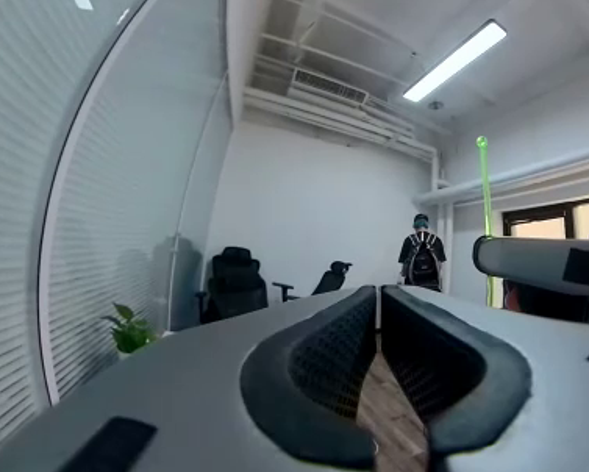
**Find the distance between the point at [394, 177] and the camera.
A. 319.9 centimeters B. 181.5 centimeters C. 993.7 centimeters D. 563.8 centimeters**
A. 319.9 centimeters

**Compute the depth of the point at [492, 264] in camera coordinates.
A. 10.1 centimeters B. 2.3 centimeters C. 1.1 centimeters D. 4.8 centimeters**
A. 10.1 centimeters

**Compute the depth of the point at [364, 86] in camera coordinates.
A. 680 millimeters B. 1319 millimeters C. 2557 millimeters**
C. 2557 millimeters

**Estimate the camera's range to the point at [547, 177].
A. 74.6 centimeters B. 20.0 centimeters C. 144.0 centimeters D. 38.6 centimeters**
C. 144.0 centimeters

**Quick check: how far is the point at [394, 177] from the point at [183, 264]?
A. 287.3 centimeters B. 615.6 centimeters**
A. 287.3 centimeters

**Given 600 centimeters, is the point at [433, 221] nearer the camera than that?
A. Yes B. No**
A. Yes

